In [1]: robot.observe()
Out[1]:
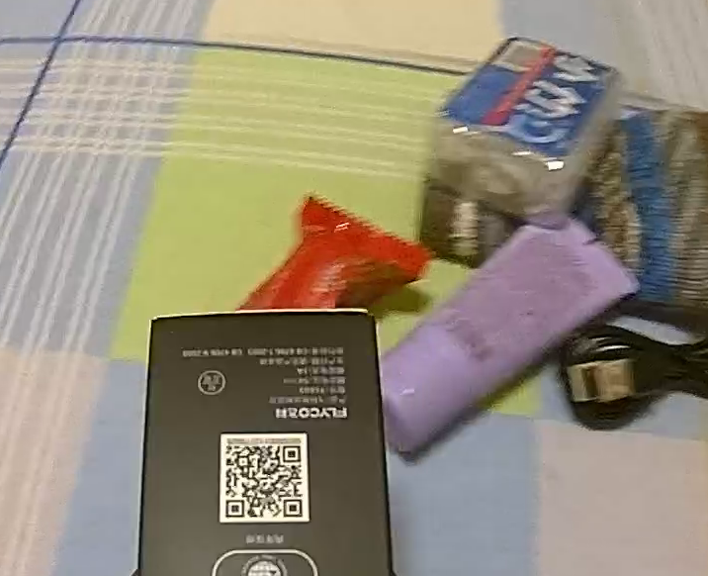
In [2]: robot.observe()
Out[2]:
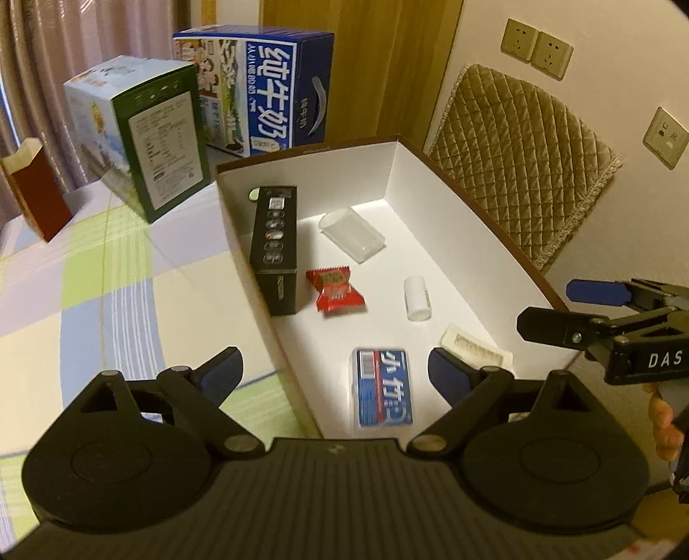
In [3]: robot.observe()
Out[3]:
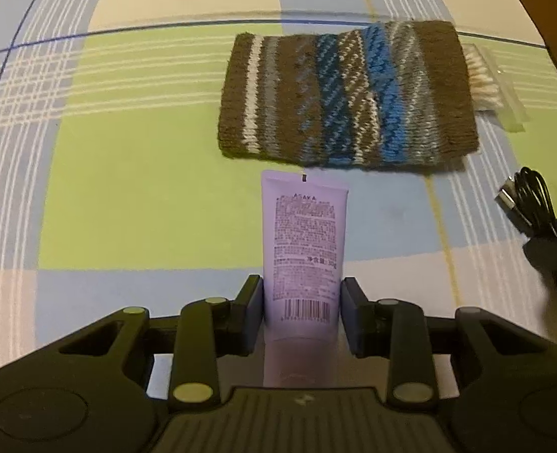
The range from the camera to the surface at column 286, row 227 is 16 centimetres.
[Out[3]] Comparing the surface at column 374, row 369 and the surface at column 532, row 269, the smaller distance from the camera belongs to the surface at column 374, row 369.
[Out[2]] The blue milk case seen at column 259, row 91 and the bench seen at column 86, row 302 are 37 centimetres apart.
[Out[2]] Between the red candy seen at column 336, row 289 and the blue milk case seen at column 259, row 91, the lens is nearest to the red candy.
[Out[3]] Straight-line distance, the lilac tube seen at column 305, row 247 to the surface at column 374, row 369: 7 centimetres.
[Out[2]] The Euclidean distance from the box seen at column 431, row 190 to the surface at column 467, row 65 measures 48 centimetres.
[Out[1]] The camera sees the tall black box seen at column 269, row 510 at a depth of 12 centimetres.
